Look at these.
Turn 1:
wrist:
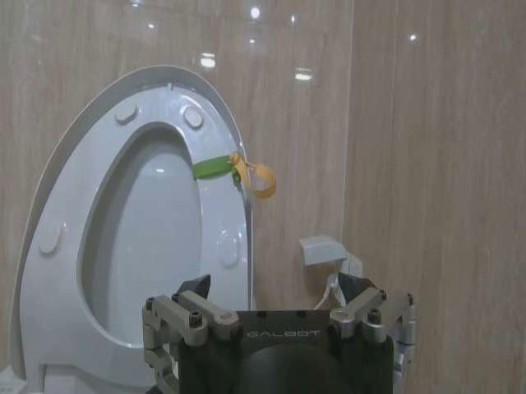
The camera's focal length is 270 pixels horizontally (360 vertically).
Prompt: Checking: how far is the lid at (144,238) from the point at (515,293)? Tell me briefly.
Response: About 0.57 metres, straight-line.

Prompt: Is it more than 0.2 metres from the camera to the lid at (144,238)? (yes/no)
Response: Yes.

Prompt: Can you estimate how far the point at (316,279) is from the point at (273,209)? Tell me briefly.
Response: 0.21 metres or so.

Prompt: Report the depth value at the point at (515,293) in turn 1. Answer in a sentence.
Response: It's roughly 0.31 metres from the lens.

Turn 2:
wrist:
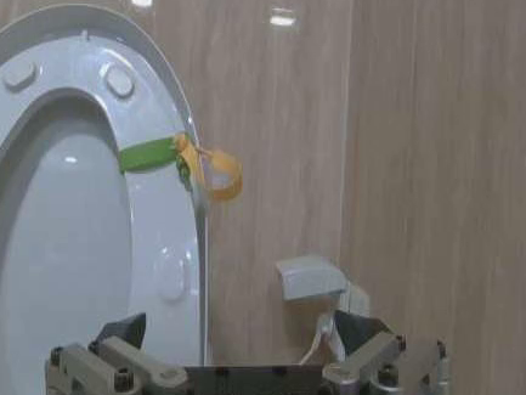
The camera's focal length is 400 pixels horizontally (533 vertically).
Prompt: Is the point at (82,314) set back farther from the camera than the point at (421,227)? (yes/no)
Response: No.

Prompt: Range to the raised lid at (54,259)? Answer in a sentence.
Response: I'd say 0.50 metres.

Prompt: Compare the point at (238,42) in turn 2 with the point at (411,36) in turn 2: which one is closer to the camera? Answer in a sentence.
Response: I'd say the point at (411,36) in turn 2.

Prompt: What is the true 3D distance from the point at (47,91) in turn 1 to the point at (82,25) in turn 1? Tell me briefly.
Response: About 0.18 metres.

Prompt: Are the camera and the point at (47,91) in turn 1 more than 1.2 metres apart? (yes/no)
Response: No.

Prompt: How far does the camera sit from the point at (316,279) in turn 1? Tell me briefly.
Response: Close to 0.82 metres.

